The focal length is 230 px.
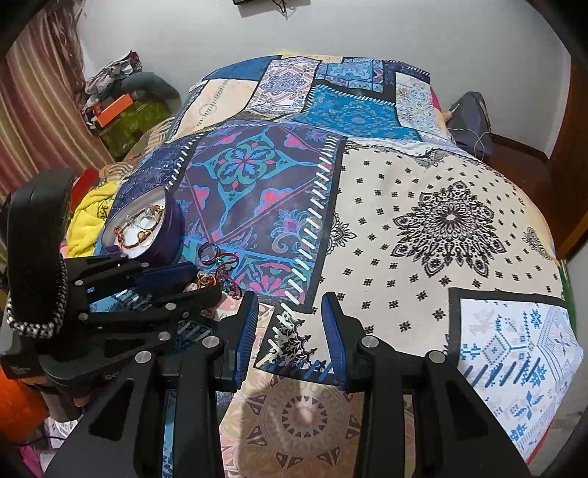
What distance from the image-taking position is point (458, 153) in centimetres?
21.5

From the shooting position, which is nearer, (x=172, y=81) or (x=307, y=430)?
(x=307, y=430)

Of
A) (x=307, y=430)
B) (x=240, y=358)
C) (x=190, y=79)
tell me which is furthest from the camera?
(x=190, y=79)

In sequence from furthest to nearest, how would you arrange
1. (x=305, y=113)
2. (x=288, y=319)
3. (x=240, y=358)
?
1. (x=305, y=113)
2. (x=288, y=319)
3. (x=240, y=358)

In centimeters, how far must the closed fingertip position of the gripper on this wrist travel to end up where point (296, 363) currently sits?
4.3

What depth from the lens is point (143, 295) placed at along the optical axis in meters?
0.18

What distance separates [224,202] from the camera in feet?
0.77

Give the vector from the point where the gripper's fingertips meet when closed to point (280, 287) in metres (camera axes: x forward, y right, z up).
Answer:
(0.049, -0.006, 0.001)

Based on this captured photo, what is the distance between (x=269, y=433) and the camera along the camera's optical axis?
106 millimetres

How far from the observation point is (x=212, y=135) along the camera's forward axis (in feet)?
0.97

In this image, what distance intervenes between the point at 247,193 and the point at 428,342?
0.671 feet

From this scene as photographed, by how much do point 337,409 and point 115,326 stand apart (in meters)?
0.14

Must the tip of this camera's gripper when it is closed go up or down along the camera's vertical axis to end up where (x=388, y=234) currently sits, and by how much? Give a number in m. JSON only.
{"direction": "up", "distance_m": 0.044}

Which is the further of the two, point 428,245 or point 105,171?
point 105,171

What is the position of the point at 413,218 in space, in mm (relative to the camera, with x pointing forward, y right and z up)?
(174, 109, 22)

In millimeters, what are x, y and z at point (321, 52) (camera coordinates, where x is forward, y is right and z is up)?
(981, 208, 1130)

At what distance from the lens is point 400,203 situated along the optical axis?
19.1 centimetres

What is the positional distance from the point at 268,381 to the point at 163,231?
16.0cm

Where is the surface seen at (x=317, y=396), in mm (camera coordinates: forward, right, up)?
(113, 19, -92)

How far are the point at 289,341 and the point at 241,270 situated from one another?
7.4 centimetres

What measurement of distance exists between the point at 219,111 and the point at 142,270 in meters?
0.54

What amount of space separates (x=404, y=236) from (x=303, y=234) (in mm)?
88

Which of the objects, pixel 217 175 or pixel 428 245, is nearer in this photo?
pixel 428 245

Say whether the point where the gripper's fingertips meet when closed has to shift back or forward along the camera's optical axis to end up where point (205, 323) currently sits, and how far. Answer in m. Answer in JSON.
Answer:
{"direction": "forward", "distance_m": 0.035}

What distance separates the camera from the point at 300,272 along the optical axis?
0.18 meters

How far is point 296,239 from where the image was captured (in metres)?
0.20

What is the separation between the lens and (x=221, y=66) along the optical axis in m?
1.15
